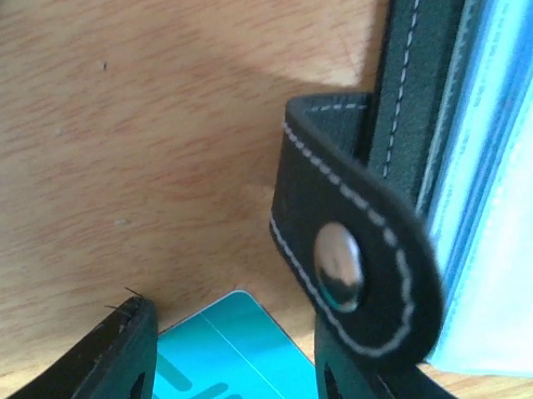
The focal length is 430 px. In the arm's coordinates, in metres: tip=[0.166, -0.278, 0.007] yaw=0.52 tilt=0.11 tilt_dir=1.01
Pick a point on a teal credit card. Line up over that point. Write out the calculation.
Teal credit card: at (225, 374)
Spot straight below the gripper: (234, 315)
Error right in the image: about -0.002 m
Error up in the image: about -0.019 m
Image right, in the arm's axes = (cos(yaw), sin(yaw)) = (cos(0.52), sin(0.52)) = (0.868, 0.497)
Image up, in the arm's axes = (-sin(yaw), cos(yaw)) = (-0.497, 0.868)
Move = error right * image right + error up * image up = -0.002 * (0.868, 0.497) + (-0.019) * (-0.497, 0.868) = (0.008, -0.017) m
Target = tip + move = (0.166, -0.278) + (0.008, -0.017) = (0.174, -0.295) m
Length of the move = sqrt(0.008^2 + (-0.017)^2) = 0.019 m
Lined up already (within 0.02 m)? 0.019 < 0.02, so yes
